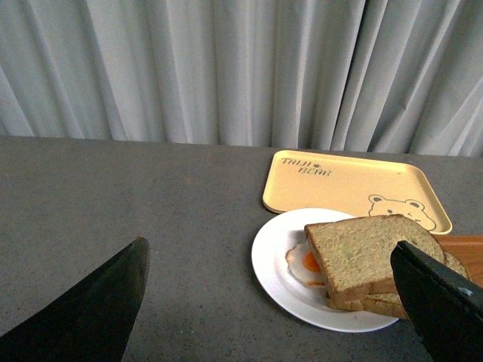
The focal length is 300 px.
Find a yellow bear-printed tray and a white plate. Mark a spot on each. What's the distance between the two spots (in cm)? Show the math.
Yellow bear-printed tray: pixel (349, 185), depth ≈ 59.1 cm
White plate: pixel (279, 235), depth ≈ 43.3 cm
Offset in the image plane ≈ 17.4 cm
Depth offset = 59.1 - 43.3 = 15.8 cm
Distance = sqrt(offset in the image plane^2 + depth offset^2) = sqrt(17.4^2 + 15.8^2) = 23.5 cm
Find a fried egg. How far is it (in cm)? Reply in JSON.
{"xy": [304, 269], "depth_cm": 38.7}
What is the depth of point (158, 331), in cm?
32.9
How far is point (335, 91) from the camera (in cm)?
63.5
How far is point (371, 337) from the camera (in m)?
0.33
